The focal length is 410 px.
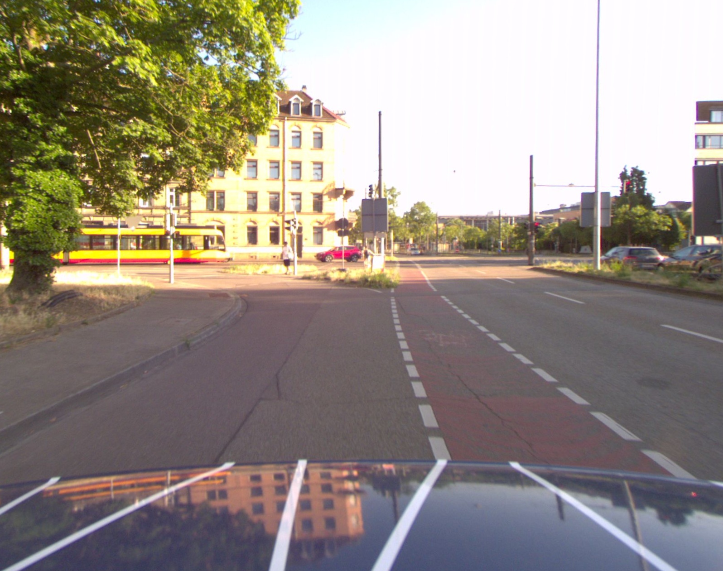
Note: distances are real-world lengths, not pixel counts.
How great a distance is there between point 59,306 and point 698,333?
12.2 meters

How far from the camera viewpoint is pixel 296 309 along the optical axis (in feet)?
36.9

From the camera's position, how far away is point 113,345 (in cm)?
634

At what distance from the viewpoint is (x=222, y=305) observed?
1130 cm

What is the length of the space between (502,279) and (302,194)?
88.9 ft

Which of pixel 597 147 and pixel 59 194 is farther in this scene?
pixel 597 147

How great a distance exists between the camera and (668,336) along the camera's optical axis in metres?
8.19

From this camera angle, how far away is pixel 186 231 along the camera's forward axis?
106ft

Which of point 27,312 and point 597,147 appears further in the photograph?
point 597,147

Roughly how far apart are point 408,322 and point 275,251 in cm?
3507

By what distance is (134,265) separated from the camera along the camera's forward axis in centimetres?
3141

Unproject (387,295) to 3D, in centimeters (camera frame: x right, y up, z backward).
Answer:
(76, -31, -1472)

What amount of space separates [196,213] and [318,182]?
532 inches

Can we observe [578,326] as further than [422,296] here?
No

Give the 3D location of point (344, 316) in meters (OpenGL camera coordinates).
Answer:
(-0.51, -0.75, -10.40)

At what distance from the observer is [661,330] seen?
8.64 meters

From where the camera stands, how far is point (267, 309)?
11292 mm

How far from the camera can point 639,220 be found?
64.4 meters

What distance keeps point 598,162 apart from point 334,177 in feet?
92.7

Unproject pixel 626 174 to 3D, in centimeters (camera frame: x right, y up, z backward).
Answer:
(4291, 1875, -7419)

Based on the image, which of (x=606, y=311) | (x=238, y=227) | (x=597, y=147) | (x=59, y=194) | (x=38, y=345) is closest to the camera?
(x=38, y=345)

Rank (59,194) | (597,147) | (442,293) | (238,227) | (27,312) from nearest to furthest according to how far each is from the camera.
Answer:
(27,312)
(59,194)
(442,293)
(597,147)
(238,227)

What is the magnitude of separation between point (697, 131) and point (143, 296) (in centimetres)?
7770
